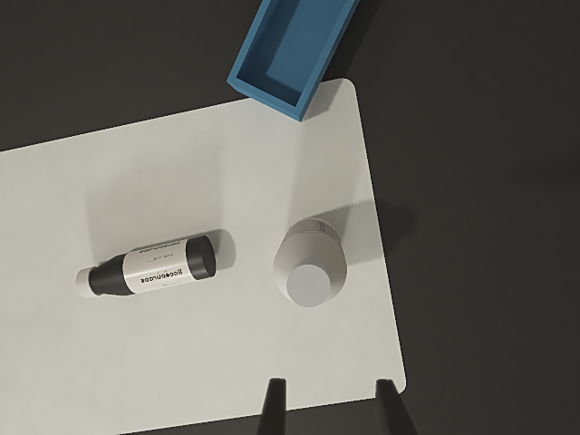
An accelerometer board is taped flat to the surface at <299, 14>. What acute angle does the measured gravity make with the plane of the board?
90 degrees.
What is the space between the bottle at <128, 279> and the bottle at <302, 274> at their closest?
0.071 m.
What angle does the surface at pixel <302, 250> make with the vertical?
30 degrees.
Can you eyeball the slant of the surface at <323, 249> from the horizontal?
60 degrees.
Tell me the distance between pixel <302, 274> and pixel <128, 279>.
0.201 m.
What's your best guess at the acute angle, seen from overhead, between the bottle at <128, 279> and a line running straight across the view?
13 degrees.
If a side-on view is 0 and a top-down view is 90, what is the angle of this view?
82 degrees.
